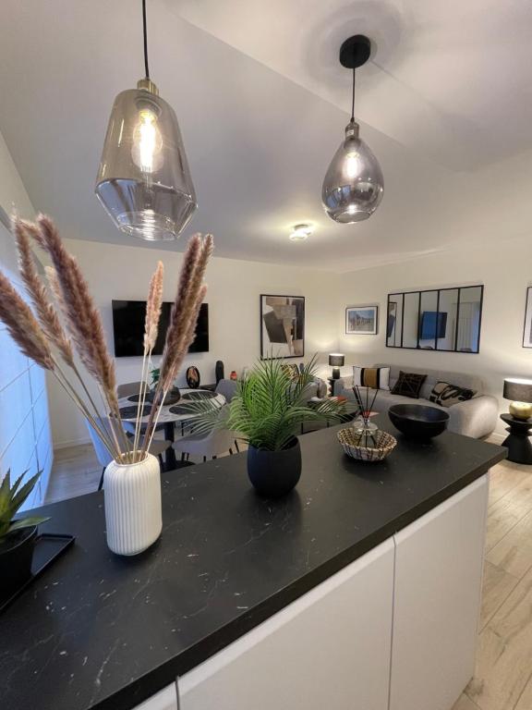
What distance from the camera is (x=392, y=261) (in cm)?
476

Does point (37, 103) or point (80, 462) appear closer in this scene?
point (37, 103)

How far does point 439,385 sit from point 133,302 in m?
4.07

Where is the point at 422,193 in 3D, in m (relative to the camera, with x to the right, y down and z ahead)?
(1.19, -1.23, 2.31)

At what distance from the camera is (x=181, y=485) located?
1.01 metres

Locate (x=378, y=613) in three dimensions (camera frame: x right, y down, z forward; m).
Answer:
(0.30, 0.70, 0.82)

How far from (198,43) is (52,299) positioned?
115 centimetres

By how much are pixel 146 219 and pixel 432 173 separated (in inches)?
76.8

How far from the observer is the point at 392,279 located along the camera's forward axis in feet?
15.9

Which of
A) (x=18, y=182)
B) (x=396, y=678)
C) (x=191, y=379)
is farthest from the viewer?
(x=191, y=379)

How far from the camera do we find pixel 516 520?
2.30 metres

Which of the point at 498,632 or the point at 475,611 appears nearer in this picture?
the point at 475,611

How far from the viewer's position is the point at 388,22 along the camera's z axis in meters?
0.97

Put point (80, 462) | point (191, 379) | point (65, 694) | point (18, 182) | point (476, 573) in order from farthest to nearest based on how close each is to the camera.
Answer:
point (191, 379), point (80, 462), point (18, 182), point (476, 573), point (65, 694)

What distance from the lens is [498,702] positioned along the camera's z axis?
47.9 inches

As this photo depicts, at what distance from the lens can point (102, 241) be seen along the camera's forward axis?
3625mm

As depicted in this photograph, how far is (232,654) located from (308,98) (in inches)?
74.0

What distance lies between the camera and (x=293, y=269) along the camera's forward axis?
5.28 m

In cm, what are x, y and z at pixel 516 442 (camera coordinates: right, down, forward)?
(266, 93, 322)

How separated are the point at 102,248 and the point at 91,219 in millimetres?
871

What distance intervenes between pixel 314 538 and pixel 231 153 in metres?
1.96

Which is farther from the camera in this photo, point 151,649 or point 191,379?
point 191,379

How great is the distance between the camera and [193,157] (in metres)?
1.83
